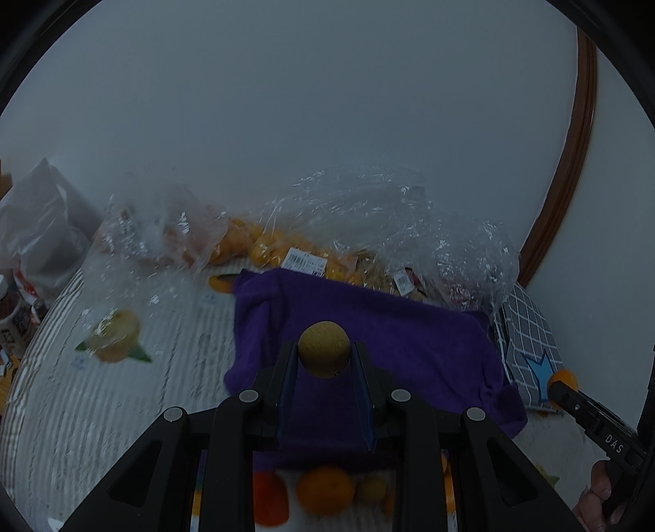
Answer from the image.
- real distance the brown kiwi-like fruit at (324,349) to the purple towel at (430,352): 244 millimetres
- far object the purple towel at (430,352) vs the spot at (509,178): the spot at (509,178)
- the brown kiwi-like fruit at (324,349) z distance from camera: 114 millimetres
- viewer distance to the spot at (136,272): 217 millimetres
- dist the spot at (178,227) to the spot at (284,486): 279 millimetres
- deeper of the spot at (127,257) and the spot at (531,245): the spot at (531,245)
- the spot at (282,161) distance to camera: 368 millimetres
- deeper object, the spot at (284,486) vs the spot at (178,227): the spot at (178,227)
